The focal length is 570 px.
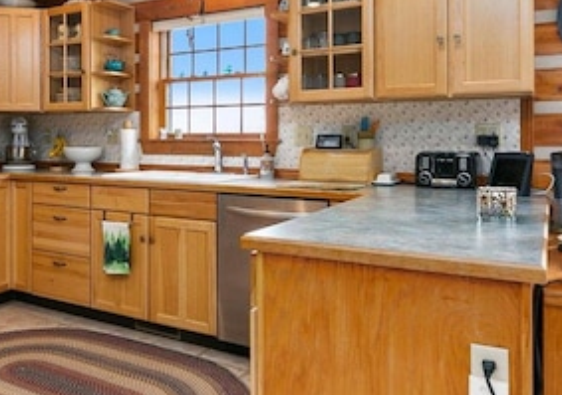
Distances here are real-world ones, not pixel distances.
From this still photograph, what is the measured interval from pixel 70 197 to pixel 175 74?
4.17ft

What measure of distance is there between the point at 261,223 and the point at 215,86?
1.44 metres

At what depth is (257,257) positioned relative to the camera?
5.31 feet

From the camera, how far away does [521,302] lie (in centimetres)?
138

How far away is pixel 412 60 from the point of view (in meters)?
3.09

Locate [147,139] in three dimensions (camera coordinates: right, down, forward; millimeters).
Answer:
(-1047, -452, 4295)

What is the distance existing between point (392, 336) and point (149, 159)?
315cm

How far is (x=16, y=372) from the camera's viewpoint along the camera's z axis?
285 centimetres

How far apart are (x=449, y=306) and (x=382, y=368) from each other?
0.76 feet

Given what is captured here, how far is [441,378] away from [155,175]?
8.96ft

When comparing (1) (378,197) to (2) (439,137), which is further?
(2) (439,137)

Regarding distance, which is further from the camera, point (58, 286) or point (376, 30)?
point (58, 286)

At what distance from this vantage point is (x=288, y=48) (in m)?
3.40

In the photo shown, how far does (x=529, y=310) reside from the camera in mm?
1385

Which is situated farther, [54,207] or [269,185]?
[54,207]

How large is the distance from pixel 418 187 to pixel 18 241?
9.02ft

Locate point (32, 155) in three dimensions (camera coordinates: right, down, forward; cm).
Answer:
(-216, -36, 467)

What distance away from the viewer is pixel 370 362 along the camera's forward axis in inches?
59.6

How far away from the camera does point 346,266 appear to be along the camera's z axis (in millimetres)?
1513

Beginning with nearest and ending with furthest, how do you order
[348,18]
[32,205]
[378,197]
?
1. [378,197]
2. [348,18]
3. [32,205]

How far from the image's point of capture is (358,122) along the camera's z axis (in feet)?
11.7

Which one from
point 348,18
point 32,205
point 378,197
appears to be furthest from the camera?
point 32,205

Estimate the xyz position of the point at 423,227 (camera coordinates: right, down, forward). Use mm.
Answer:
(420, 84, 1842)
